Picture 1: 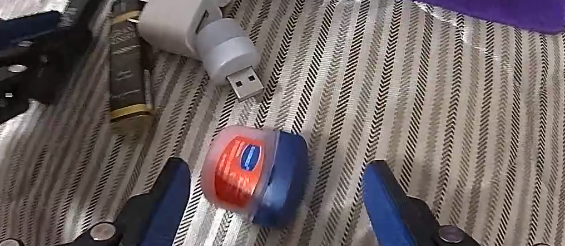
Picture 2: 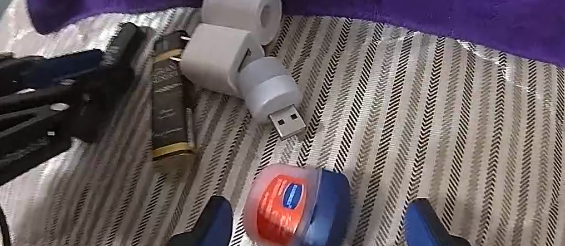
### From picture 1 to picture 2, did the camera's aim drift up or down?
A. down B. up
B. up

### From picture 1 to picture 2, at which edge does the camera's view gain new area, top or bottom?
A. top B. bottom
A. top

